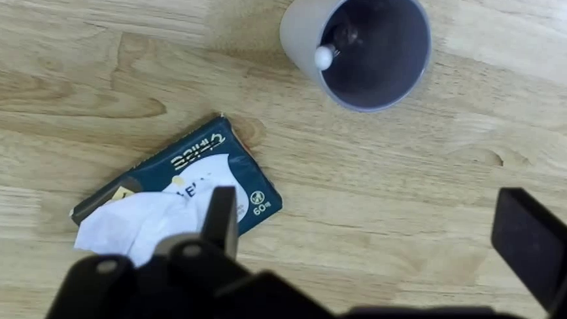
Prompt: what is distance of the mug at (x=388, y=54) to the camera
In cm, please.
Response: 36.9

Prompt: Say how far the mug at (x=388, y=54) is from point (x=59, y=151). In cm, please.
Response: 29.0

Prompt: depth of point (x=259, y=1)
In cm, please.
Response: 41.3

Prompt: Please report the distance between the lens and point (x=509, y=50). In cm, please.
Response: 49.1

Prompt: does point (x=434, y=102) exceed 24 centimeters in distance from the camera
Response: yes

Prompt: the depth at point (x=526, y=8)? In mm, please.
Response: 479

